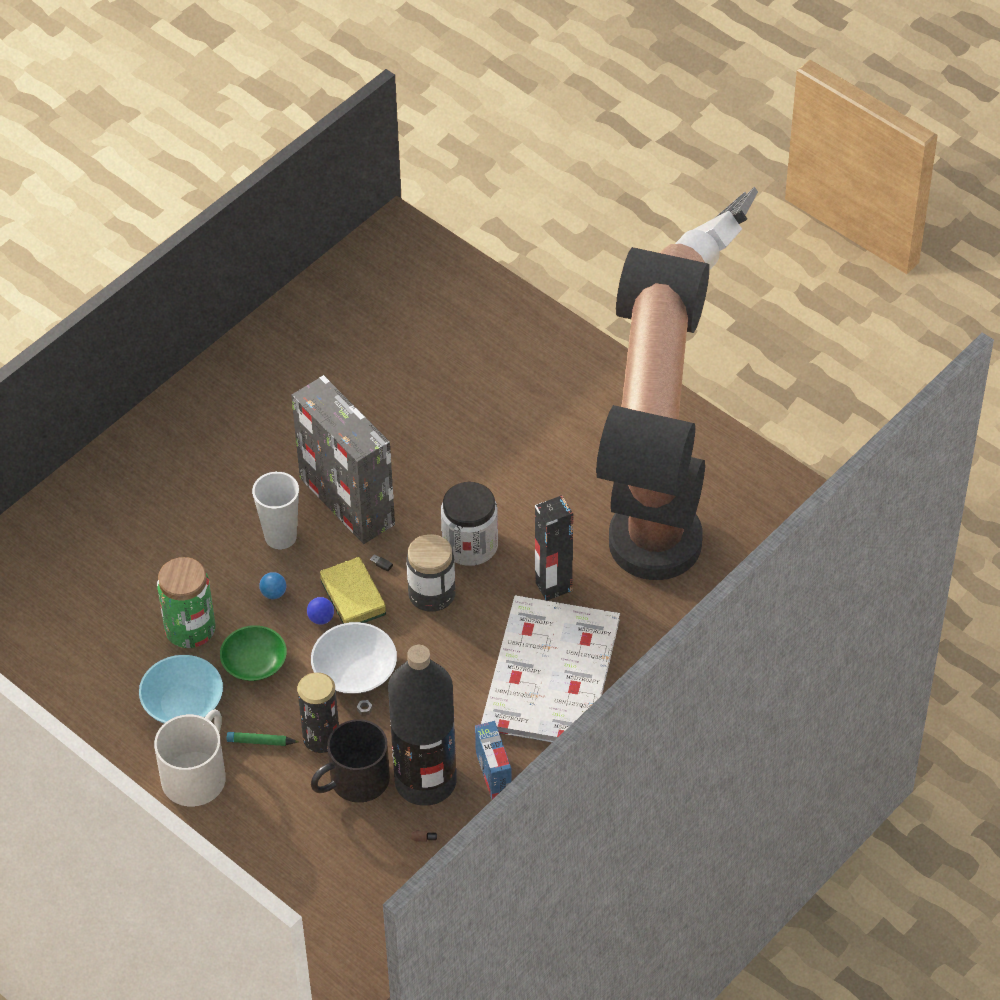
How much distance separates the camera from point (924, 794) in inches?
200.20

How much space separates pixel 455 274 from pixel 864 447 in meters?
1.063

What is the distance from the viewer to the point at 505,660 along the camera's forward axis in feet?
14.590

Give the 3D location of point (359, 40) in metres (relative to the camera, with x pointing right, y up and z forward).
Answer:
(-0.283, 0.926, 6.186)

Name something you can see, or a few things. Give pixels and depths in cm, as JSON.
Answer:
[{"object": "can", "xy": [317, 710], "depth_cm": 428.1}, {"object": "box", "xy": [344, 459], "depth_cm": 447.7}]

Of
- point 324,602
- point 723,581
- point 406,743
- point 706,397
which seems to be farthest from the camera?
point 706,397

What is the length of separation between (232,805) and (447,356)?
0.875m

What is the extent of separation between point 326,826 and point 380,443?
567 millimetres

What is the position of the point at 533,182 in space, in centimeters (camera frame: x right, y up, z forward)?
(6.5, 61.4, 594.2)

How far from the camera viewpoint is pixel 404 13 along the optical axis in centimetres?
623.3

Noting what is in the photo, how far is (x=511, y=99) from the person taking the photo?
608.0 cm

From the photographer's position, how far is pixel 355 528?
180.71 inches

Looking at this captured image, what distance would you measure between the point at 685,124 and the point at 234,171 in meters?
0.888

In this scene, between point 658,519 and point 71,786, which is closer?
point 71,786

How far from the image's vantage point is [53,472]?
184.58 inches

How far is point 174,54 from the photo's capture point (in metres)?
6.168

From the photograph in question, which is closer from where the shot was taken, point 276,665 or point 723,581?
point 723,581

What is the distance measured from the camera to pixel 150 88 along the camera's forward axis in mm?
6110
